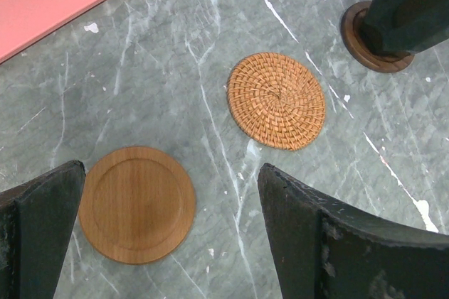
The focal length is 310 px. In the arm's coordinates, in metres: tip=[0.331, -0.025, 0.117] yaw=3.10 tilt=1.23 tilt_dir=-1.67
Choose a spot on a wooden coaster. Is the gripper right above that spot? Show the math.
Wooden coaster: at (137, 204)
Going straight down, the gripper lands at: (154, 193)
Error right in the image ≈ -0.013 m
Error up in the image ≈ -0.010 m
Image right, in the arm's axes = (cos(yaw), sin(yaw)) = (cos(3.10), sin(3.10)) = (-0.999, 0.042)
Image up, in the arm's axes = (-sin(yaw), cos(yaw)) = (-0.042, -0.999)
Move = error right × image right + error up × image up = -0.013 × (-0.999, 0.042) + (-0.010) × (-0.042, -0.999) = (0.013, 0.009) m
Goal = tip + move = (0.331, -0.025) + (0.013, 0.009) = (0.344, -0.016) m
Length of the move = √(0.013² + 0.009²) = 0.016 m
Lined up (within 0.02 m)? 0.016 < 0.02, so yes
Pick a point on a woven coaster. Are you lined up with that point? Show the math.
Woven coaster: at (276, 99)
Going straight down, the gripper lands at: (154, 193)
Error right in the image ≈ 0.111 m
Error up in the image ≈ 0.090 m
Image right, in the arm's axes = (cos(yaw), sin(yaw)) = (cos(3.10), sin(3.10)) = (-0.999, 0.042)
Image up, in the arm's axes = (-sin(yaw), cos(yaw)) = (-0.042, -0.999)
Move = error right × image right + error up × image up = 0.111 × (-0.999, 0.042) + 0.090 × (-0.042, -0.999) = (-0.115, -0.085) m
Goal = tip + move = (0.331, -0.025) + (-0.115, -0.085) = (0.216, -0.110) m
Length of the move = √((-0.115)² + (-0.085)²) = 0.143 m
Lined up (within 0.02 m)? 0.143 ≥ 0.02, so no
